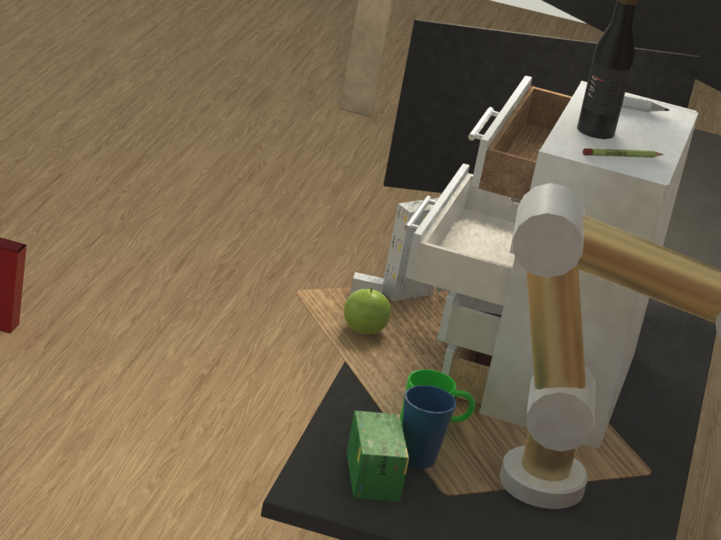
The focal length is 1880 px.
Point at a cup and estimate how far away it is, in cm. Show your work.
Position in the image: (426, 422)
Edge pixels: (425, 467), (431, 386)
Apparent size = √((431 − 425)² + (467 − 386)²) = 81 px
Real size ≈ 12.4 cm
Distance = focal length × real size ÷ apparent size = 1880 × 12.4 ÷ 81 = 287.8 cm
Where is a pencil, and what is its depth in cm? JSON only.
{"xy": [620, 152], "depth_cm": 284.7}
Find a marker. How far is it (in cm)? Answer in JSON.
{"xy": [641, 105], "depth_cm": 303.1}
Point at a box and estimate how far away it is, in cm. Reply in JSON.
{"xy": [377, 456], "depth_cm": 272.5}
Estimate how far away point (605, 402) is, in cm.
295.3
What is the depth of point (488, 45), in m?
3.313
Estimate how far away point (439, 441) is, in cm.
283.6
